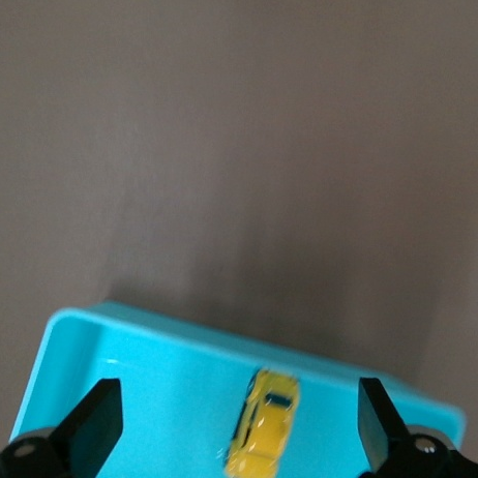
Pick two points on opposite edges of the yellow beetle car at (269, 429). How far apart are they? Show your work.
Real size ~ 4.7 cm
Opposite edges: (238, 419), (289, 435)
Size in the image = sqrt((289 - 238)**2 + (435 - 419)**2) = 53 px
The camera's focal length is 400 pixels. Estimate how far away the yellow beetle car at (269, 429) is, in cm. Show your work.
Depth = focal length * real size / size in the image = 400 * 4.7 / 53 = 35.5 cm
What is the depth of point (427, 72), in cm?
41.3
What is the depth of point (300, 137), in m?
0.39
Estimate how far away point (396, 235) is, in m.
0.41
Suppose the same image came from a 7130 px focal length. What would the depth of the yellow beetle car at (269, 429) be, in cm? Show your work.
Depth = focal length * real size / size in the image = 7130 * 4.7 / 53 = 632.3 cm
